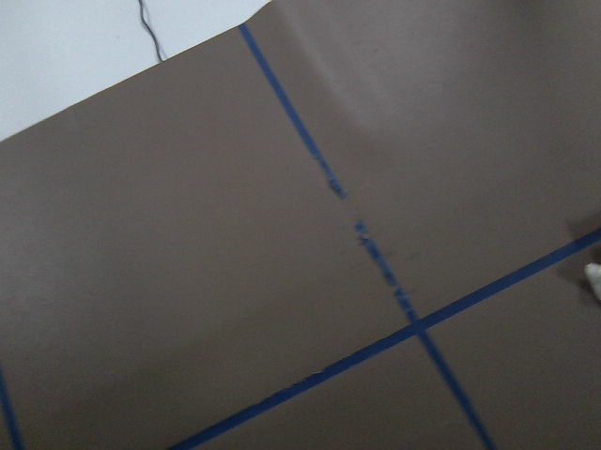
### Distance of point (437,181) from the lens? Roughly is fine.
437 millimeters

### depth of point (204,346)
Roughly is fine.
441 millimeters

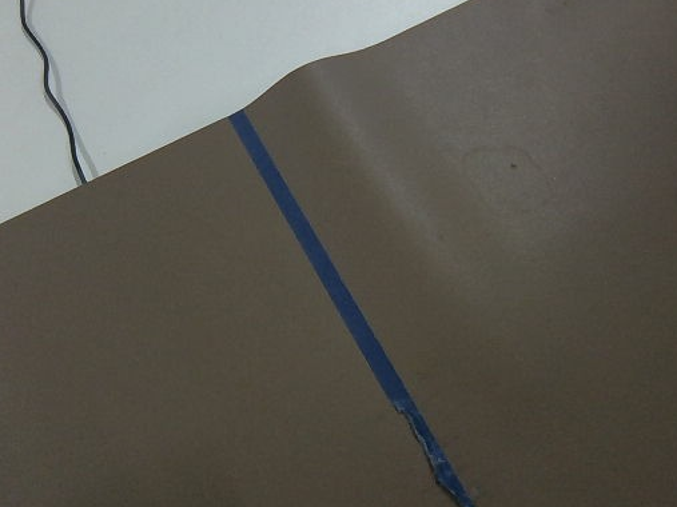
### Distance of point (277,131) from the lens? Roughly is fine.
372 millimeters

### depth of point (530,190)
Roughly is fine.
341 millimeters

